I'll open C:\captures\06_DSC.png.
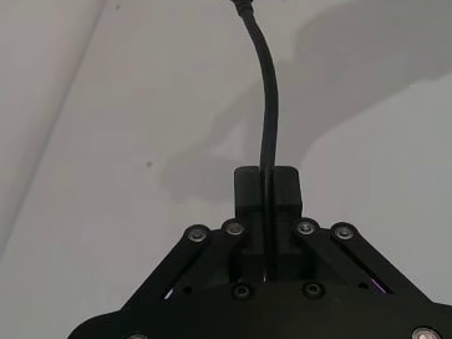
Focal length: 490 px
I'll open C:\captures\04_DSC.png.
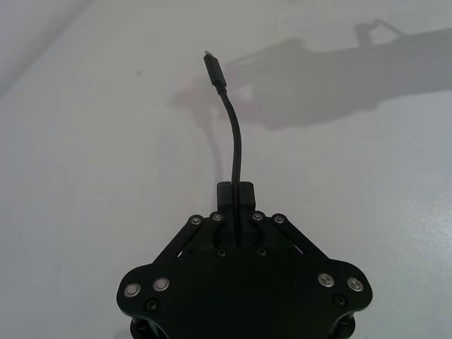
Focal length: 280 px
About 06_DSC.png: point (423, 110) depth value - 29.3 centimeters.
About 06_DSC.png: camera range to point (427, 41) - 32.4 centimeters.
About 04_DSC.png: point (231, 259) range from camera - 11.3 centimeters.
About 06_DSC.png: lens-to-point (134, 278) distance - 34.1 centimeters.
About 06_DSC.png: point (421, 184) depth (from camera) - 26.7 centimeters.
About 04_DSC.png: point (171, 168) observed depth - 24.3 centimeters.
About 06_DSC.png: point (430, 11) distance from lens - 33.6 centimeters.
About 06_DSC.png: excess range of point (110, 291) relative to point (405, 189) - 7.4 centimeters.
